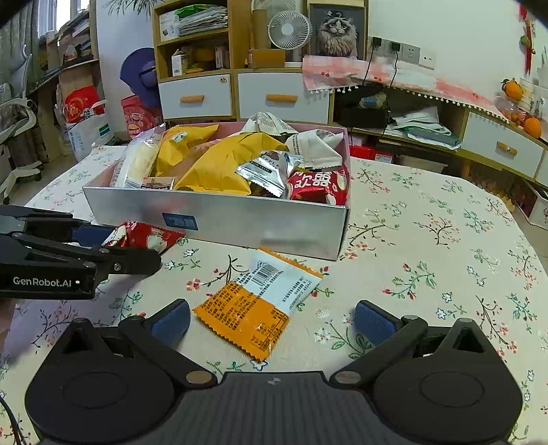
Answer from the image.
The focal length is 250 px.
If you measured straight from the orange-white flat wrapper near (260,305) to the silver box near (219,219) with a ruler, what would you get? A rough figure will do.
approximately 7 cm
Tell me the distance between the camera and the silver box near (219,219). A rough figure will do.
approximately 18 cm
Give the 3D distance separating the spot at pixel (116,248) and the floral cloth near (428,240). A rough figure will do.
approximately 25 cm
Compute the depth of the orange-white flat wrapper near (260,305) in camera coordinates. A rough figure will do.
approximately 14 cm
